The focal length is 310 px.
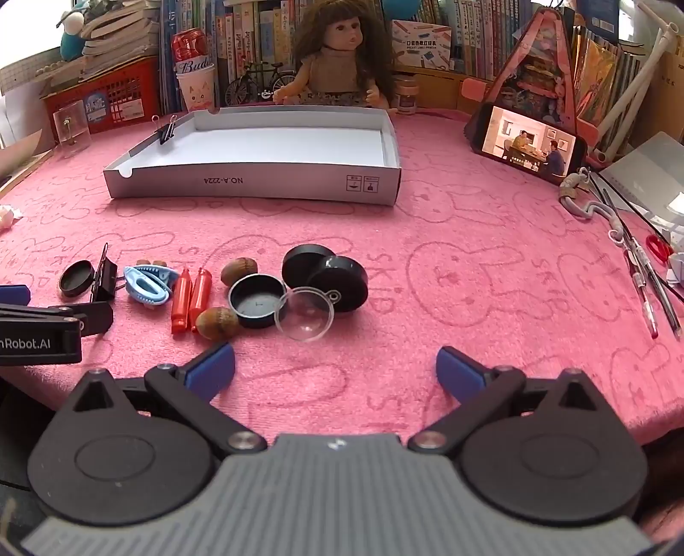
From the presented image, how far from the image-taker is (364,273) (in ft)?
0.563

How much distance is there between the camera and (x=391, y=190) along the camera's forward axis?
0.864ft

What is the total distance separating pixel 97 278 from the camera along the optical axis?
0.585 feet

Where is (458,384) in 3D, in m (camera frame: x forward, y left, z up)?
(0.112, -0.047, -0.044)

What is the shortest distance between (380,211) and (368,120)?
235mm

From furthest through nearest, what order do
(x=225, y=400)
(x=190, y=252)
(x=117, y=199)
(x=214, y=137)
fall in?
(x=214, y=137)
(x=117, y=199)
(x=190, y=252)
(x=225, y=400)

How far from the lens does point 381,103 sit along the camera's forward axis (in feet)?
1.564

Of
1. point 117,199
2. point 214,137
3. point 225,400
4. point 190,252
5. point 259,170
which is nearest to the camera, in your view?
point 225,400

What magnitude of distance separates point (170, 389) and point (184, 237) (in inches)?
7.48

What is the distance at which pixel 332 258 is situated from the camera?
170 millimetres

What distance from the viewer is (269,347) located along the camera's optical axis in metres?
0.166

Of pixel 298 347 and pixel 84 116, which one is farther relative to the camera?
pixel 84 116

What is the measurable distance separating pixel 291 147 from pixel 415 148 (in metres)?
0.163

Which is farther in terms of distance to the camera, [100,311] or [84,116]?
[84,116]

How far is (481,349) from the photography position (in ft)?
0.545

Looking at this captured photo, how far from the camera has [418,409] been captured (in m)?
0.141

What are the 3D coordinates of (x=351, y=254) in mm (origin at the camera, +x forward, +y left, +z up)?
(226, -10, 13)

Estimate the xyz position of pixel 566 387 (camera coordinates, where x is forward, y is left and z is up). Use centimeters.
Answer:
(6.6, -6.2, -3.1)

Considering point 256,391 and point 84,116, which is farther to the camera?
point 84,116

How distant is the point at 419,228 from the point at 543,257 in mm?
113

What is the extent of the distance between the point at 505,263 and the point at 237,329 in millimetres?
197

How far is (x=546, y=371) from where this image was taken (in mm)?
151

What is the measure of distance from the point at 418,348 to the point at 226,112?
454 mm
